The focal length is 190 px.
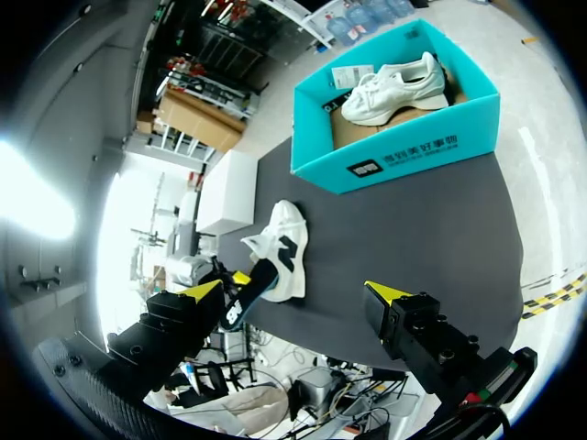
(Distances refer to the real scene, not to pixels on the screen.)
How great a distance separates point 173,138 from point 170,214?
2.097m

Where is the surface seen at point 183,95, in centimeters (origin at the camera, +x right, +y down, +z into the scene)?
(-189.4, -206.4, 247.7)

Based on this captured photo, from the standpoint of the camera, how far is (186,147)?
4.449 m

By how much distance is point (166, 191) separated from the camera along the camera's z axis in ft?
13.126

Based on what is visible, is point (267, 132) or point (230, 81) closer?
point (267, 132)

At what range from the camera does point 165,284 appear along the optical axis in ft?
11.193

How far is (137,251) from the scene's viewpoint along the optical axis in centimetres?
135.4

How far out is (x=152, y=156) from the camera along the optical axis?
3841 millimetres

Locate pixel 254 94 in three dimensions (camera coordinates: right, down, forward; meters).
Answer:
(-0.750, -2.300, 3.134)

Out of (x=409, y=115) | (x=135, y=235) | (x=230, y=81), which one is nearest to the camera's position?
(x=409, y=115)

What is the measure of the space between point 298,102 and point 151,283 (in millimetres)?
4519

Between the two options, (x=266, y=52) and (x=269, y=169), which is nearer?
(x=269, y=169)

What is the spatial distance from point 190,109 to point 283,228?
332.4 centimetres

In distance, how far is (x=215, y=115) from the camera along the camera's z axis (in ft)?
9.717

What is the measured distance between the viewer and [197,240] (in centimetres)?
168.9

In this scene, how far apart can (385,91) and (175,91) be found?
11.693 feet

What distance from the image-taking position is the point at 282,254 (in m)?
0.491

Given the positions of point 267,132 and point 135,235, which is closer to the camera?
point 135,235

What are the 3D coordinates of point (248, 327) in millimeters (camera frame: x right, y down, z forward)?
(-521, 1275, 1904)

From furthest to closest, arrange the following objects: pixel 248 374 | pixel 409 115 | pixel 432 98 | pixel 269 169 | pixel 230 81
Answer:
pixel 230 81, pixel 248 374, pixel 269 169, pixel 409 115, pixel 432 98

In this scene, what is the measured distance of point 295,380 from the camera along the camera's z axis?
899 mm

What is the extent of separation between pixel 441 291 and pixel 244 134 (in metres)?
3.613

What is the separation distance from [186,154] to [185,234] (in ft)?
11.734
